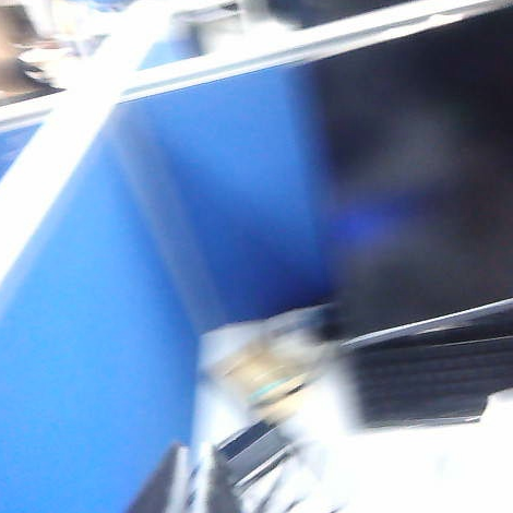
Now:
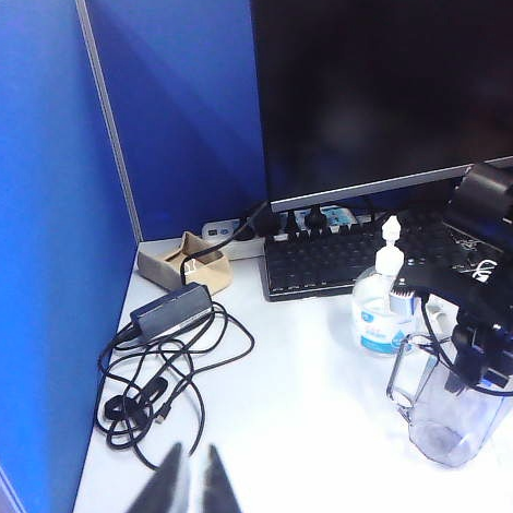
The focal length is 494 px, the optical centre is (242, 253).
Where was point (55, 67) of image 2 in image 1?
[106, 247]
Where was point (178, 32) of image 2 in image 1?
[236, 139]
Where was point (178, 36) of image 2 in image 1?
[236, 143]
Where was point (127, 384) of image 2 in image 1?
out of view
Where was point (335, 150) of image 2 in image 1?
[426, 285]
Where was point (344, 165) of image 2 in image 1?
[437, 297]
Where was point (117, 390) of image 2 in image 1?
out of view
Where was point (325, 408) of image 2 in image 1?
out of view
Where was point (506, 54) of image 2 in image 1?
out of view
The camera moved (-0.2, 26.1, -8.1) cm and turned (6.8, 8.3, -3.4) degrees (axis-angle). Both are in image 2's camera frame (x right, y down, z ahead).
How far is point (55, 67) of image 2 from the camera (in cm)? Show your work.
Match in image 1: (106, 247)
Lens distortion: small
Without the rotation = (106, 247) rotated by (-6.8, -8.3, 3.4) degrees = (23, 296)
Shift in y = 296 - 67 = 229 px
Pixels from centre = 296 - 253 = 43 px
Depth = (focal length · move down - pixels from centre · move ahead) / shift = (494 · 26.1 - 43 · (-8.1)) / 229 = (12893.4 - (-348.3)) / 229 = 13241.7 / 229 = 57.8 cm
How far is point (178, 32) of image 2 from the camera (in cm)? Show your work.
Match in image 1: (236, 139)
Lens distortion: small
Without the rotation = (236, 139) rotated by (-6.8, -8.3, 3.4) degrees = (170, 196)
Shift in y = 196 - 32 = 164 px
Pixels from centre = 196 - 253 = -57 px
Depth = (focal length · move down - pixels from centre · move ahead) / shift = (494 · 26.1 - (-57) · (-8.1)) / 164 = (12893.4 - 461.7) / 164 = 12431.7 / 164 = 75.8 cm
